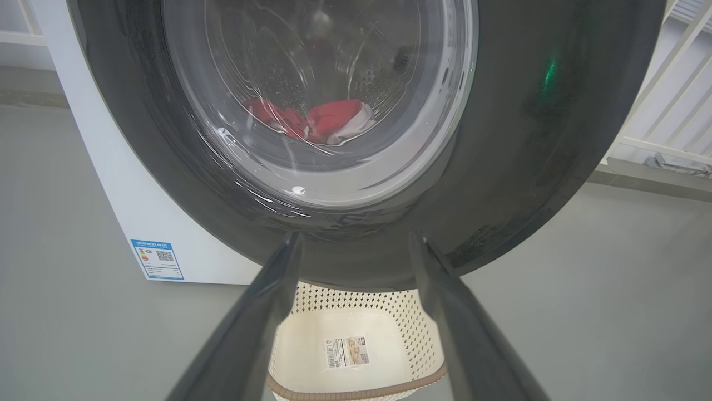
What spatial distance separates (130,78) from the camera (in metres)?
0.274

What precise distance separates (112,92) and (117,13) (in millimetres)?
78

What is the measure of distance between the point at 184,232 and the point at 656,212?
1740 millimetres

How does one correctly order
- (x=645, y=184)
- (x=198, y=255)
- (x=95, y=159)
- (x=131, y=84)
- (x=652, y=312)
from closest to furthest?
(x=131, y=84)
(x=95, y=159)
(x=198, y=255)
(x=652, y=312)
(x=645, y=184)

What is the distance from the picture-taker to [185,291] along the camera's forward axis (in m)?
0.533

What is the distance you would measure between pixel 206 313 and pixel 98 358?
16.9 cm

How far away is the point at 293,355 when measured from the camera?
47.0cm

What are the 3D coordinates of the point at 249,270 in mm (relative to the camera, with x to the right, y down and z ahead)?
(-205, 148, 522)

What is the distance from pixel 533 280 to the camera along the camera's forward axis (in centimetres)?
71.6

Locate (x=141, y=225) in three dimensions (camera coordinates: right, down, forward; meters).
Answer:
(-0.349, 0.051, 0.430)

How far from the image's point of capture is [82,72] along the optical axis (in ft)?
0.941

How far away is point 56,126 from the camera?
0.826 m

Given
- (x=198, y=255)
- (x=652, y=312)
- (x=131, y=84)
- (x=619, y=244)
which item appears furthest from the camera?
(x=619, y=244)

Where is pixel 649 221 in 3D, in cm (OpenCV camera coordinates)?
(120.4, 11.4, 104.8)

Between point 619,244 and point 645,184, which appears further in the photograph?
point 645,184

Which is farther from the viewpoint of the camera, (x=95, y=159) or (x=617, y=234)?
(x=617, y=234)

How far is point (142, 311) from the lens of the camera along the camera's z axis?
19.22 inches

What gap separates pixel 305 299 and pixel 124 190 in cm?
34.9

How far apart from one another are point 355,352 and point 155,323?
36.6 centimetres

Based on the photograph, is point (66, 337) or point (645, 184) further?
point (645, 184)

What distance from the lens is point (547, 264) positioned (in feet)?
2.538

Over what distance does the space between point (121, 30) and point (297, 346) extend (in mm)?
508

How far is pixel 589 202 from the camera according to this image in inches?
43.26
